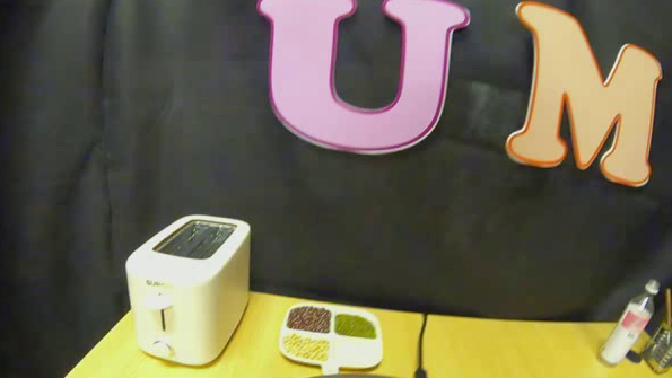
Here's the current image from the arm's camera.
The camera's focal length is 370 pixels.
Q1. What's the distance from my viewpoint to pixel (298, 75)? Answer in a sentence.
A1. The range from the camera to pixel (298, 75) is 20.3 in.

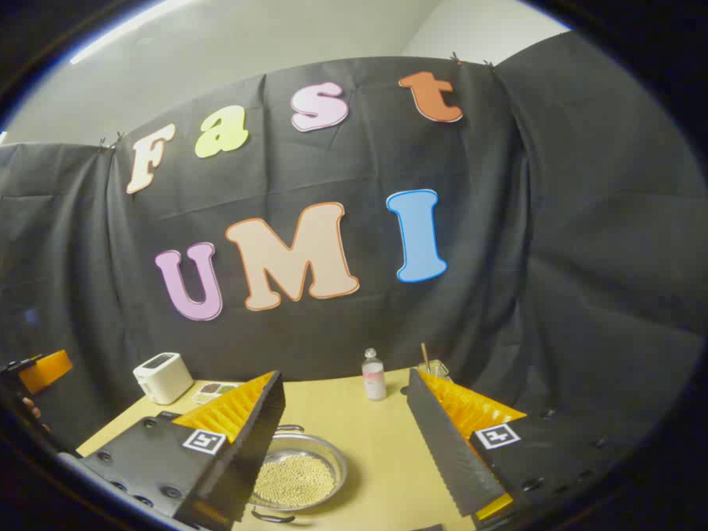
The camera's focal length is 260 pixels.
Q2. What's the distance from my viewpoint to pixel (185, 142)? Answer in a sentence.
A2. The range from the camera to pixel (185, 142) is 26.4 in.

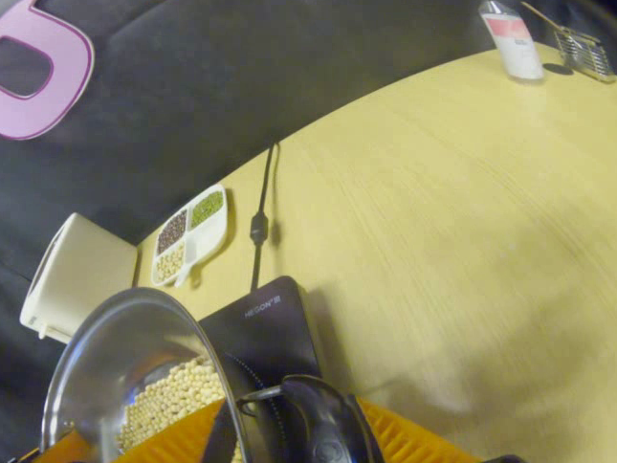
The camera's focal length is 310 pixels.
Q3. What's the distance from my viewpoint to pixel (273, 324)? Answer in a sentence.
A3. The range from the camera to pixel (273, 324) is 8.3 in.

